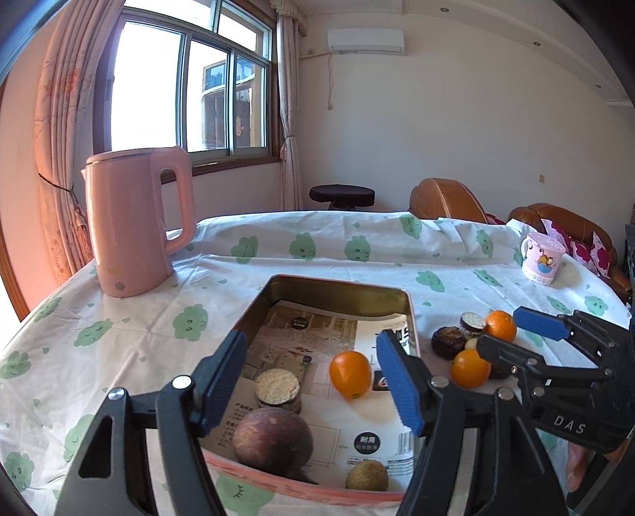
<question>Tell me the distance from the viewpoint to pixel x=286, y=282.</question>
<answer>0.27 m</answer>
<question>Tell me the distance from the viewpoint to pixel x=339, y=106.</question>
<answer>2.07 m</answer>
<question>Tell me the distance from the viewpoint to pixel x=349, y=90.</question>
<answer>1.96 m</answer>
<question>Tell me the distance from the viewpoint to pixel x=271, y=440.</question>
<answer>0.10 m</answer>
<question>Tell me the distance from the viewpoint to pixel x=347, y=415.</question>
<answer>0.16 m</answer>
